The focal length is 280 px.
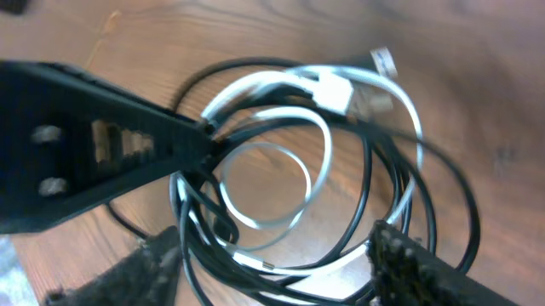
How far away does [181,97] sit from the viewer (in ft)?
1.635

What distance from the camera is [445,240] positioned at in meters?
0.243

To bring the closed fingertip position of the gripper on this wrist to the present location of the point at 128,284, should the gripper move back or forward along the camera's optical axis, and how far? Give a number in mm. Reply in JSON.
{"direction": "back", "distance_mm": 26}

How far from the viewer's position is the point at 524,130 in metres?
0.236

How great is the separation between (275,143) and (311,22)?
183 millimetres

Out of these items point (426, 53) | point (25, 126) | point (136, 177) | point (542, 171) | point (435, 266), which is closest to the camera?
point (435, 266)

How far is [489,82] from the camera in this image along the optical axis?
0.259 m

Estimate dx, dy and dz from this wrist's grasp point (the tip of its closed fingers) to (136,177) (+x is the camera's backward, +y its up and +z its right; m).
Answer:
(-0.024, 0.024, -0.057)

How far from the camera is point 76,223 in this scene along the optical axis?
1.853 feet

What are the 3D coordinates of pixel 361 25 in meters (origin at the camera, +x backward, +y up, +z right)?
(-0.348, 0.161, 0.116)

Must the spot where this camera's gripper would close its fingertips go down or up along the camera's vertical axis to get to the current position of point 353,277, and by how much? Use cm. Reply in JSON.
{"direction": "down", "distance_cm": 9.0}

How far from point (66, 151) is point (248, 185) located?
10.73 inches

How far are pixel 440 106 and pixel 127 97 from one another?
0.282 metres

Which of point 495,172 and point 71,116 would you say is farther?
point 495,172

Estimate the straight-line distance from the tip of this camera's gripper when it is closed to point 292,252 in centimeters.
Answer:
23.3

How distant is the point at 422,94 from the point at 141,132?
10.99 inches

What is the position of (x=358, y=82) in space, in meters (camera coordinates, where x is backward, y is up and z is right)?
(-0.329, 0.083, 0.106)

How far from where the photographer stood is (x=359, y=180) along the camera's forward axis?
0.296 meters

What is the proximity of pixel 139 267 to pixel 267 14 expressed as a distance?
44.8 cm

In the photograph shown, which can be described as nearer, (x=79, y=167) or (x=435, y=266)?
(x=435, y=266)

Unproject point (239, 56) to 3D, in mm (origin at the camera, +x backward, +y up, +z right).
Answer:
(-449, 155, -49)

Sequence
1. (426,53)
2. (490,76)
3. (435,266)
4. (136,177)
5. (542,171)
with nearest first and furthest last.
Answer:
(435,266) < (136,177) < (542,171) < (490,76) < (426,53)

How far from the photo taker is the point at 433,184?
260 mm

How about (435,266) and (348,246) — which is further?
(348,246)

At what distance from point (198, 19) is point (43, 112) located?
0.513 meters

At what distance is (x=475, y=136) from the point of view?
25.3 centimetres

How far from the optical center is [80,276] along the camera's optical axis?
1.668 feet
